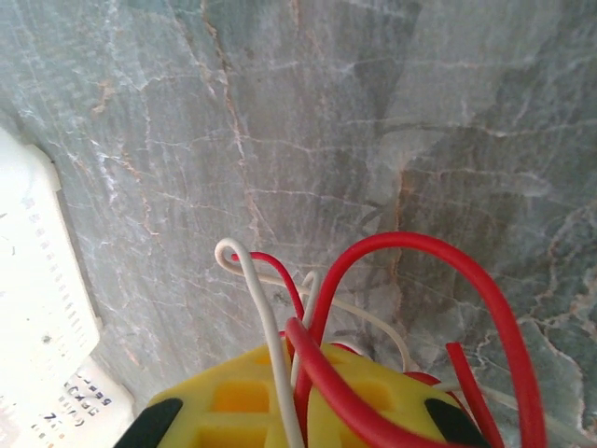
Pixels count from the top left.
front-most of the spot at (490, 329), the spot at (14, 342) ... The spot at (490, 329).
front-most of the spot at (354, 306), the spot at (574, 299) ... The spot at (574, 299).
front-most of the spot at (221, 72), the spot at (333, 49) ... The spot at (333, 49).
the spot at (452, 276) observed depth ... 0.084 m.
